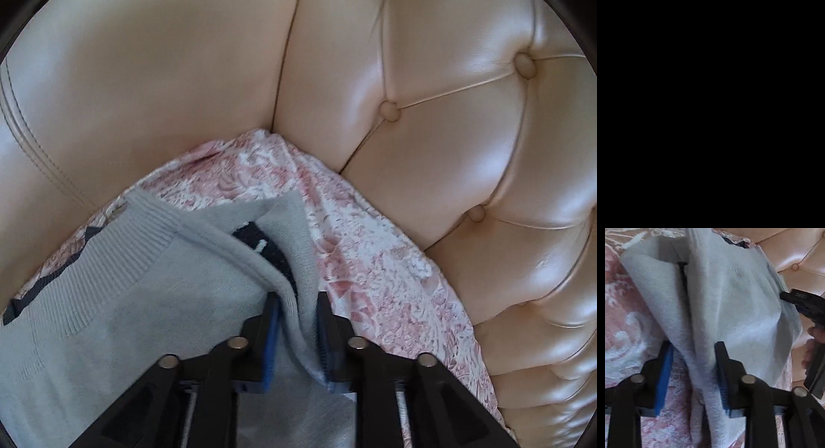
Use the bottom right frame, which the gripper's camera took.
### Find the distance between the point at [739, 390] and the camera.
Around 8.0 centimetres.

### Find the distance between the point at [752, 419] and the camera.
Around 6.1 centimetres.

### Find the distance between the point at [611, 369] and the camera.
Around 10.5 centimetres.

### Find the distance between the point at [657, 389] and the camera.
Around 7.3 centimetres.

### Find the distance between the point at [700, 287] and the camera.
Around 11.2 centimetres.

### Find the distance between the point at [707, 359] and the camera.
Around 10.8 centimetres.

